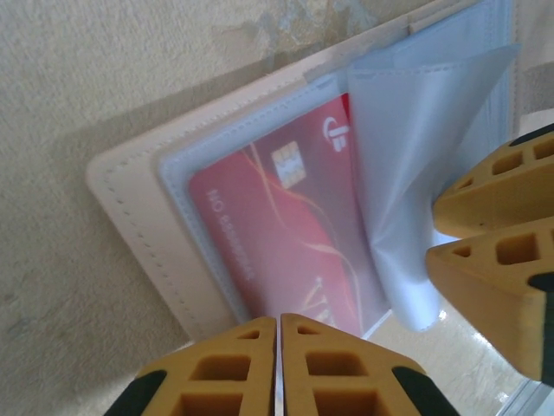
Can you confirm the card holder at [407, 147] lies to the right of the end effector? Yes or no?
Answer: yes
What is the vertical displacement of the card holder at [407, 147] from the gripper axis in the tool frame?
Answer: 4.5 centimetres up
In the direction the gripper is pointing, how far off is the card holder at [407, 147]?
Answer: ~2.4 centimetres
